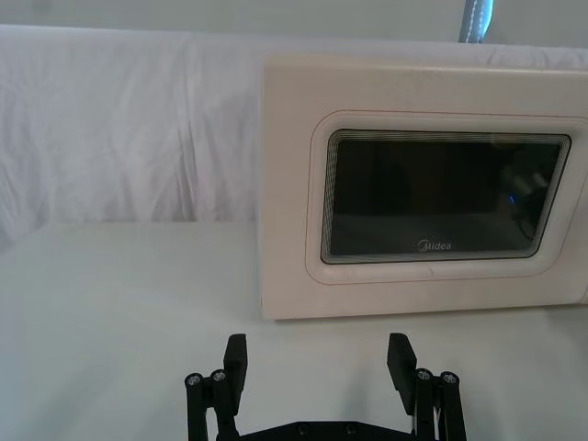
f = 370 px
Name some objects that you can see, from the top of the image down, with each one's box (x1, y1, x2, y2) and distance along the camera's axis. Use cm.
white cloth curtain: [0, 26, 588, 252]; 62.0 cm
white microwave oven: [259, 55, 588, 319]; 32.1 cm

